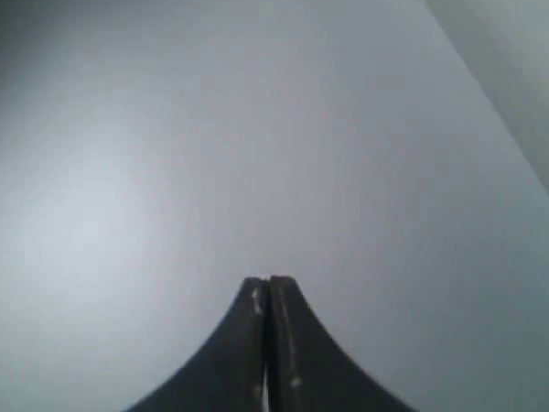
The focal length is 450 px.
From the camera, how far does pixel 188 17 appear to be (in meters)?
0.425

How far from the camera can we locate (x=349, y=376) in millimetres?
75

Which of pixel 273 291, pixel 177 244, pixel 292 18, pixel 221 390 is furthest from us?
pixel 292 18

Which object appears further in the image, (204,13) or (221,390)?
(204,13)

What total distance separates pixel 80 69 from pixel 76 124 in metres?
0.053

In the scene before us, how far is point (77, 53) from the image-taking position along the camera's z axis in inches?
16.32

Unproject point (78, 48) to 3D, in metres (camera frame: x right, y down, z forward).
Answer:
(-0.182, -0.146, 0.415)

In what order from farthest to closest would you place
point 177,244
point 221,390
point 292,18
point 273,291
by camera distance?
point 292,18 → point 177,244 → point 273,291 → point 221,390

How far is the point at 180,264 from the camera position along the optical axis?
39.8 cm

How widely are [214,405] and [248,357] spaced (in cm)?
1.5

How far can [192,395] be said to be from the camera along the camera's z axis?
67 mm

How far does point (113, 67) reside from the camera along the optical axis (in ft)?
1.362

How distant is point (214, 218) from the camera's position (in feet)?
1.328

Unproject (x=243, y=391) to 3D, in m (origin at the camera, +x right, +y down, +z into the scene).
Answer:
(-0.005, 0.028, 0.069)

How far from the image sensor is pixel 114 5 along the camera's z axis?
1.383 ft

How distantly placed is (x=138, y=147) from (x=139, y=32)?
0.111m

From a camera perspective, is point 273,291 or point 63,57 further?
point 63,57

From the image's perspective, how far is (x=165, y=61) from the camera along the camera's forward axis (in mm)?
419

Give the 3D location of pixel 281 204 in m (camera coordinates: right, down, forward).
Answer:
(0.006, -0.001, 0.410)

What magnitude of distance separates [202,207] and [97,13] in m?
0.210

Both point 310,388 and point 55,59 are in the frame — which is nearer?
point 310,388

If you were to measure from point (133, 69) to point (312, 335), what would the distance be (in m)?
0.388
